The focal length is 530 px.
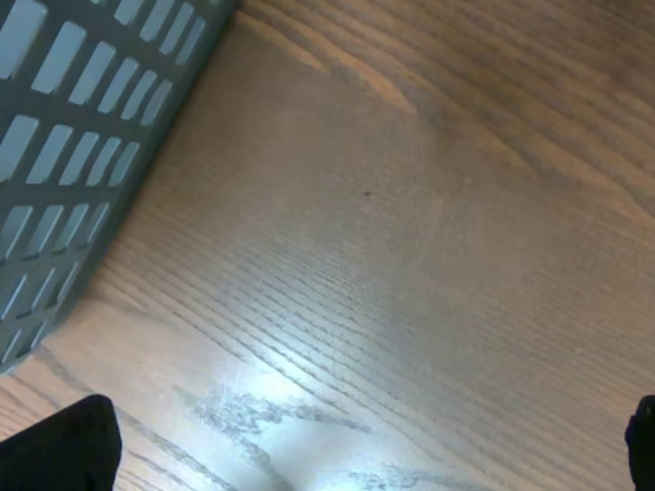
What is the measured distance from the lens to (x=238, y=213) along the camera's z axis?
0.331 m

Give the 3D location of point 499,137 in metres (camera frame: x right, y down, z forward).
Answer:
(0.103, -0.064, 0.305)

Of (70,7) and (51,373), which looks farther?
(51,373)

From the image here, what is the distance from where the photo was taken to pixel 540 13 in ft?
0.982

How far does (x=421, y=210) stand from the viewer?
0.314m

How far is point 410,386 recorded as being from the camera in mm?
319

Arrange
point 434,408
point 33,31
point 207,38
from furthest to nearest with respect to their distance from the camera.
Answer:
point 434,408 → point 207,38 → point 33,31

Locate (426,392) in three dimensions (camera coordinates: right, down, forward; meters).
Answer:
(0.061, 0.089, 0.318)

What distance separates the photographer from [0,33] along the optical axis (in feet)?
0.524

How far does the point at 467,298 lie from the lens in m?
0.312

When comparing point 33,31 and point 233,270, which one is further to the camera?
point 233,270

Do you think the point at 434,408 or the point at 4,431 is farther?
the point at 4,431

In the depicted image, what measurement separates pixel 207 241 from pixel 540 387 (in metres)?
0.221

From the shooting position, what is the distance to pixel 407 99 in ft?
1.026

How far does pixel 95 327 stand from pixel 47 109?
186 millimetres

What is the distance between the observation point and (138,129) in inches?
11.04

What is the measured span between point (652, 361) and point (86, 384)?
13.76 inches

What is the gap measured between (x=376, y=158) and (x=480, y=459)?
0.193m

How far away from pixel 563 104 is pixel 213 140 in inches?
8.32

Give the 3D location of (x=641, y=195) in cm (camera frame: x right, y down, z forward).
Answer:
(18.4, -2.9, 29.4)

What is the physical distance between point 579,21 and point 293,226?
0.208m

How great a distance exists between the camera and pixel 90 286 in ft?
1.134

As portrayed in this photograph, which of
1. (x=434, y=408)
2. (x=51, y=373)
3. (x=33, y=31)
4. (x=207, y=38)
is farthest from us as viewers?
(x=51, y=373)
